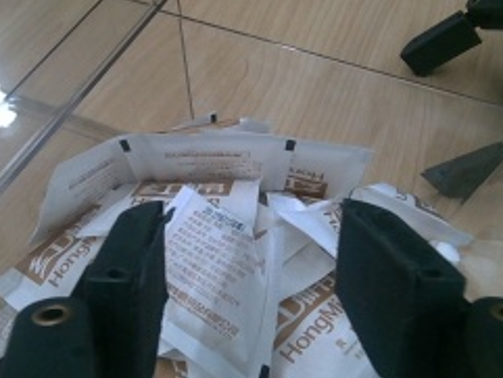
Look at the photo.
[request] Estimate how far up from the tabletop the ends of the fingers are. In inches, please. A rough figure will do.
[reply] I'd estimate 4in.
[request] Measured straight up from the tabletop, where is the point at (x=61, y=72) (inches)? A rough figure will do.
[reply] It's 4in up.
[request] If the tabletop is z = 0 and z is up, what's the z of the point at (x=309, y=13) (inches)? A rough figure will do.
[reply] Its height is 0in.
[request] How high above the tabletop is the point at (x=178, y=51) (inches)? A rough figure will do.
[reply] It's 3in up.
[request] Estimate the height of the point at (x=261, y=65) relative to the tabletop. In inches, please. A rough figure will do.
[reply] Its height is 4in.
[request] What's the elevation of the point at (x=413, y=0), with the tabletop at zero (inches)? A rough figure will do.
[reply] Its height is 0in.
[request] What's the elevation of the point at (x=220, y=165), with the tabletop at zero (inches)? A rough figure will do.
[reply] Its height is 2in.
